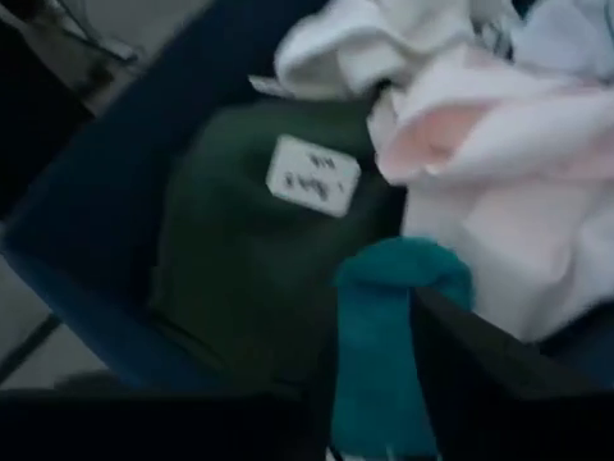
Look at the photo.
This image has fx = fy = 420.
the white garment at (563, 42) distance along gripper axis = 5.4 inches
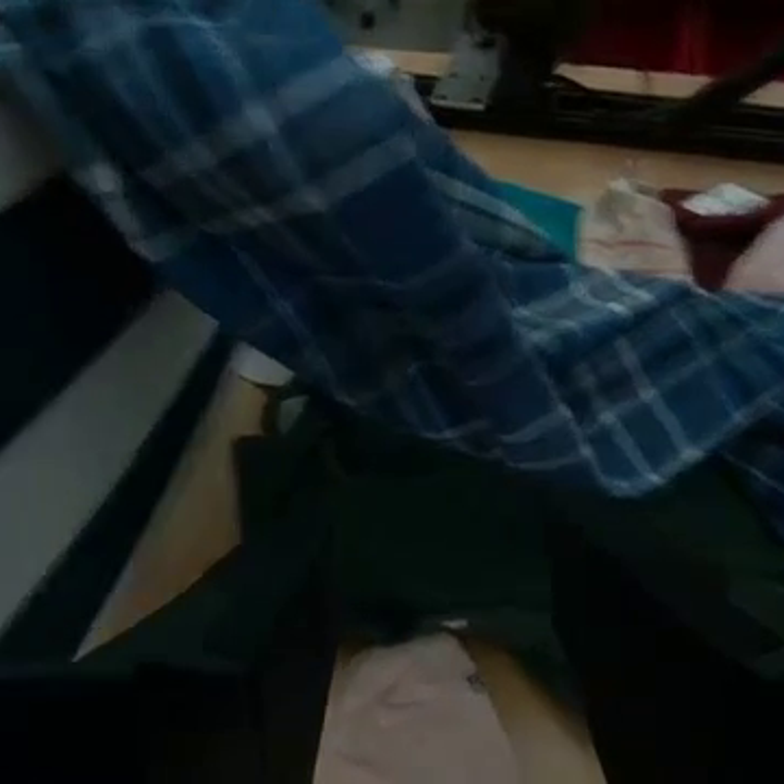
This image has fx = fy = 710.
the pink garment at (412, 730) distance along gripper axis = 4.5 inches
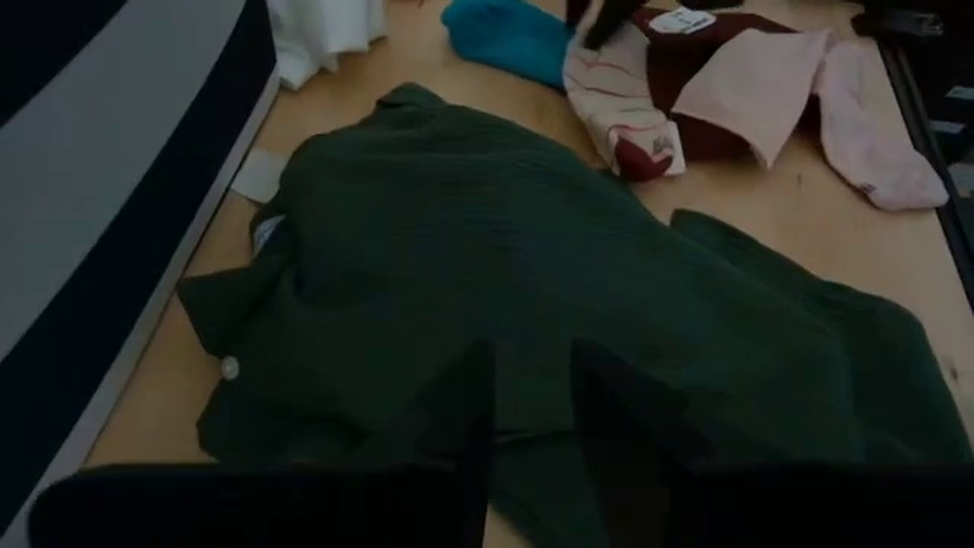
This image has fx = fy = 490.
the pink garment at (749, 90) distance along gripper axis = 10.9 inches
